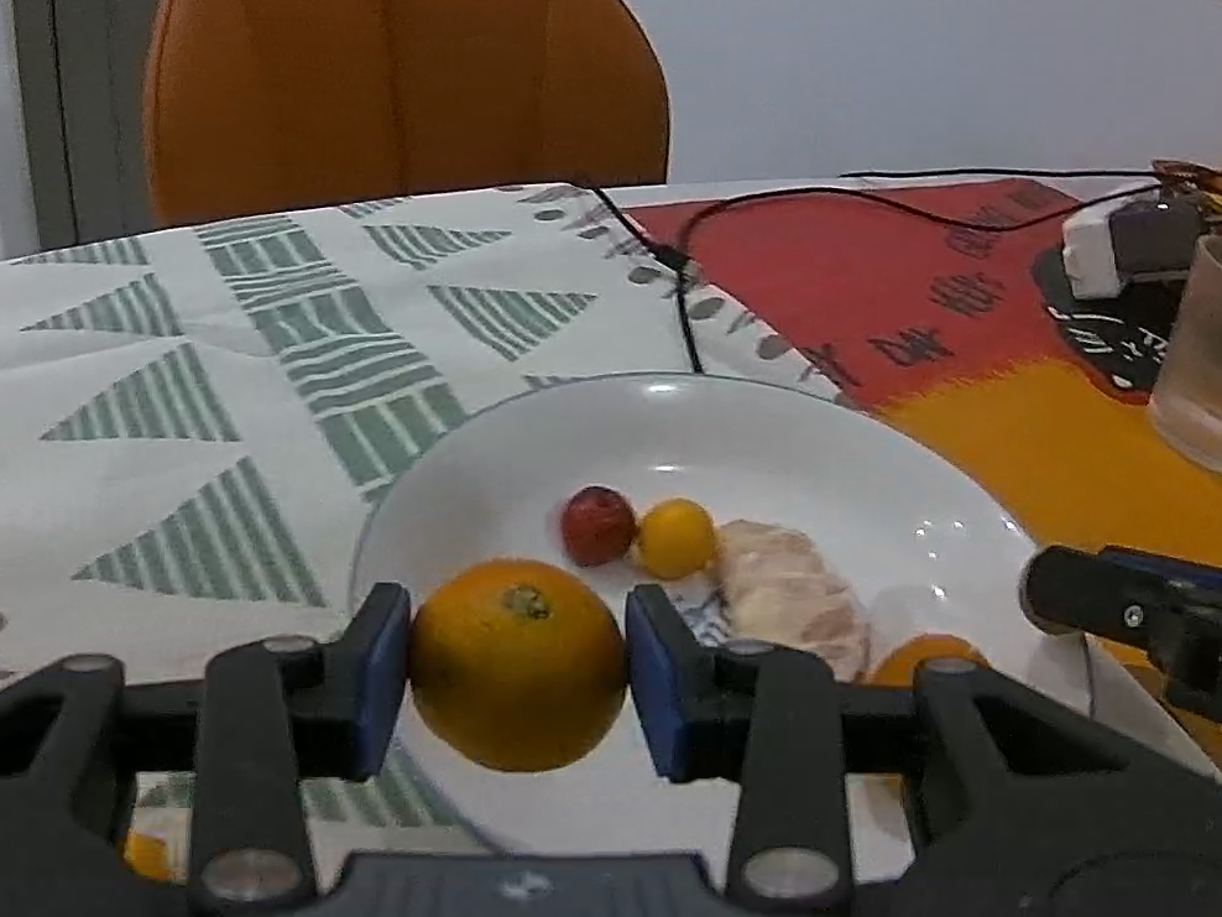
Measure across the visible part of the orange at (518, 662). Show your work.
Real span ≈ 3.3 cm
Endpoints: (518, 558), (518, 772)
Span in the image = 772 - 558 = 214 px
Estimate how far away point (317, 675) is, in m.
0.101
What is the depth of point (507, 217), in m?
0.518
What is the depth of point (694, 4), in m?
1.178
